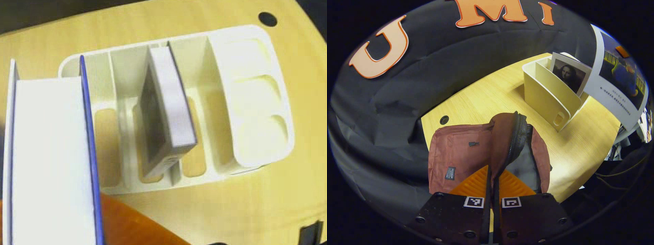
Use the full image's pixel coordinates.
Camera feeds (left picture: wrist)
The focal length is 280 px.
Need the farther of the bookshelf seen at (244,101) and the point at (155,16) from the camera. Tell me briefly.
Probably the point at (155,16).
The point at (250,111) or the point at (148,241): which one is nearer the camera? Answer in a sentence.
The point at (148,241) is closer.
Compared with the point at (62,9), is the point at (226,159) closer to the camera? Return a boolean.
True
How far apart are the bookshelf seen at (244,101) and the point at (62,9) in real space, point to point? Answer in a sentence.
It comes to 51 centimeters.
